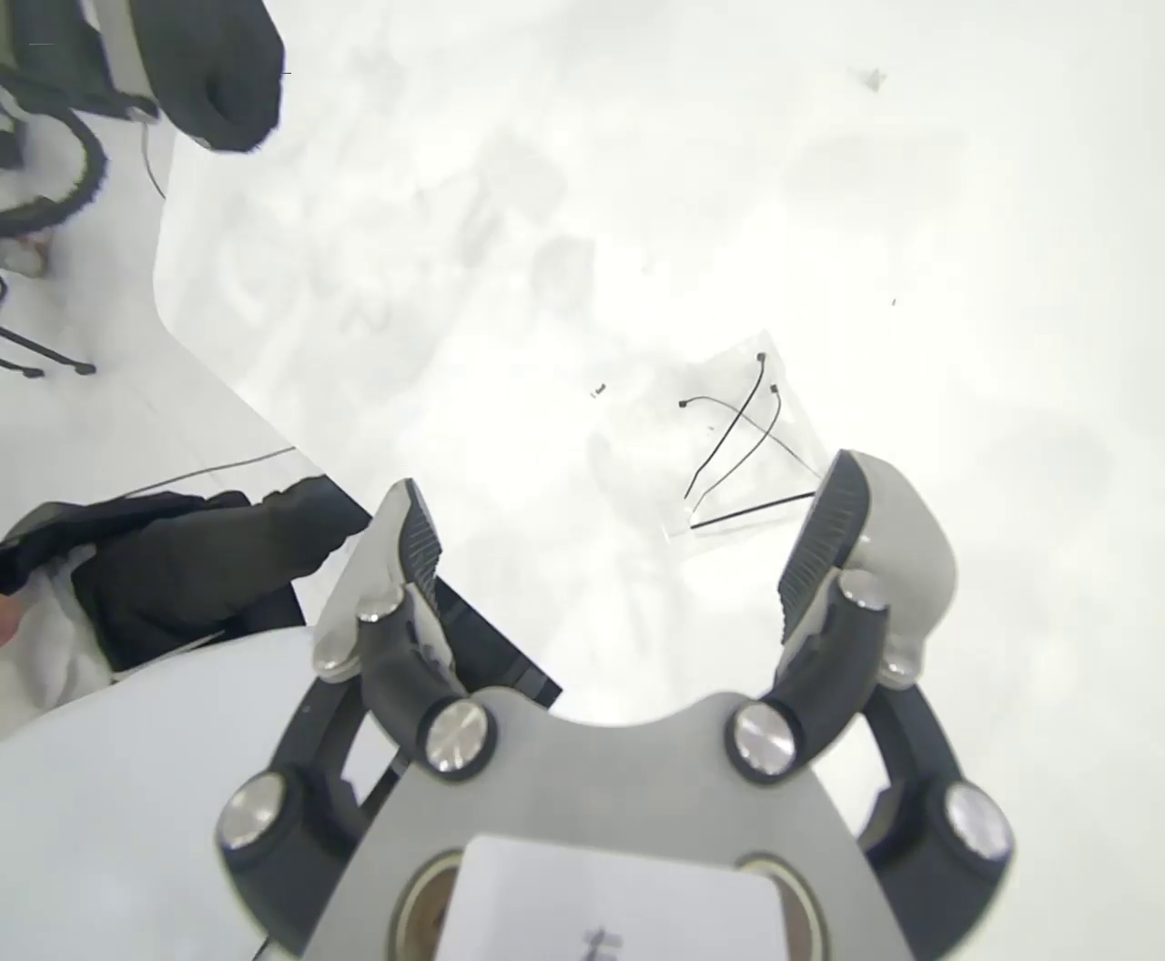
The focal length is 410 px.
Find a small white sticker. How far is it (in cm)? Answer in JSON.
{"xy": [607, 909], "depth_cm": 4.4}
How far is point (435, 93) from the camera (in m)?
0.279
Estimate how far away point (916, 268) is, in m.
0.202
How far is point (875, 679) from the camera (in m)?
0.066
